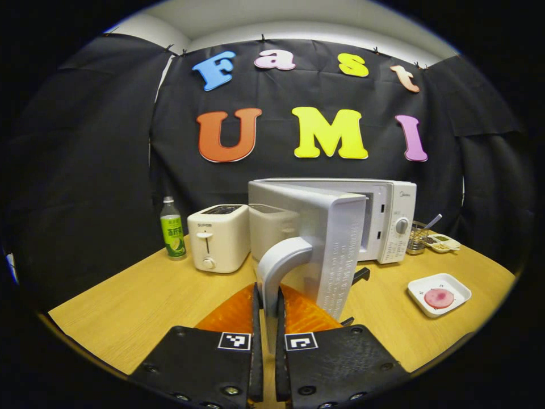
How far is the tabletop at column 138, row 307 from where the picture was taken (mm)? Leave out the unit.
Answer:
217
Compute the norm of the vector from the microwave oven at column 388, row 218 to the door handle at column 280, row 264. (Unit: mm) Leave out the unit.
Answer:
365
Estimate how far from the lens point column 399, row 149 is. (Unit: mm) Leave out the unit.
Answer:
676
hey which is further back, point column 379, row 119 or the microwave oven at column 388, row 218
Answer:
point column 379, row 119
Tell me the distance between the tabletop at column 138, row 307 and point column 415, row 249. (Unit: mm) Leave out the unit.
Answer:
719
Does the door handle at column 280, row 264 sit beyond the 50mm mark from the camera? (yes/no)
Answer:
Yes.
